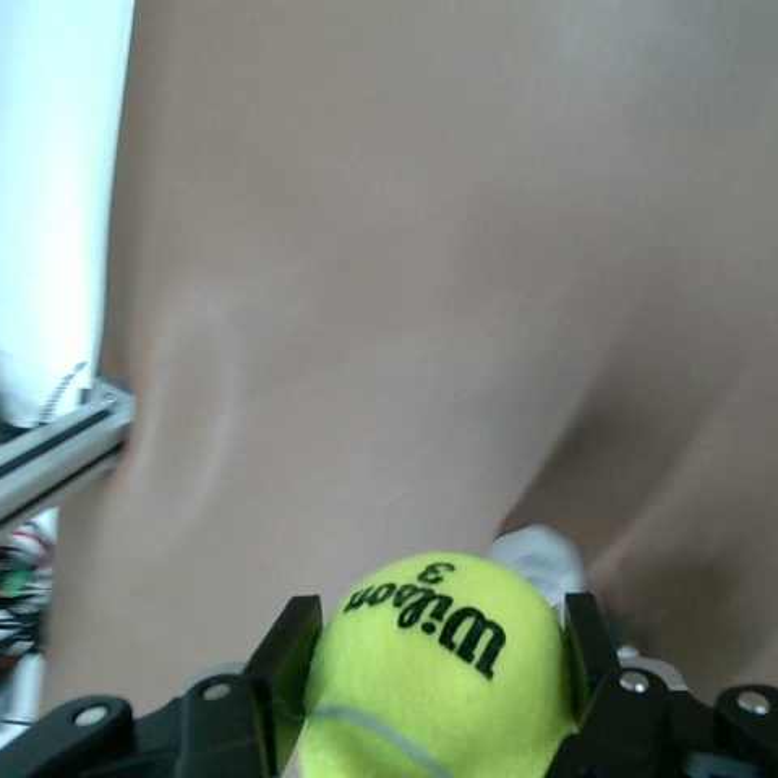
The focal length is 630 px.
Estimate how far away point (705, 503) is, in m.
0.44
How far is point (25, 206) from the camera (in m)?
0.44
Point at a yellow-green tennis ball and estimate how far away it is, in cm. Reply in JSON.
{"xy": [438, 671], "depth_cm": 12.7}
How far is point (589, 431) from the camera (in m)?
0.43
